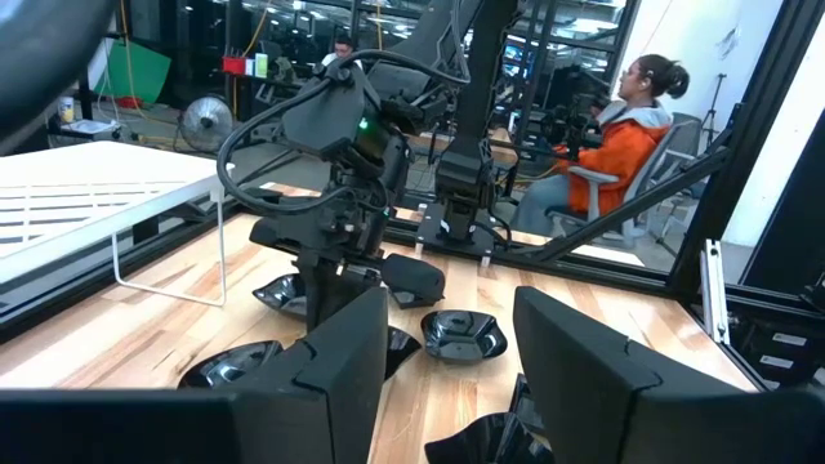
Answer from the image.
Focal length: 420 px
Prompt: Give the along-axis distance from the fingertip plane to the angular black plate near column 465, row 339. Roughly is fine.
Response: Approximately 26 centimetres

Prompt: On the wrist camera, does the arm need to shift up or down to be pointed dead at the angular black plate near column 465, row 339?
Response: Down

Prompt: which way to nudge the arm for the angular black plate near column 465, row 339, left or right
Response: Right

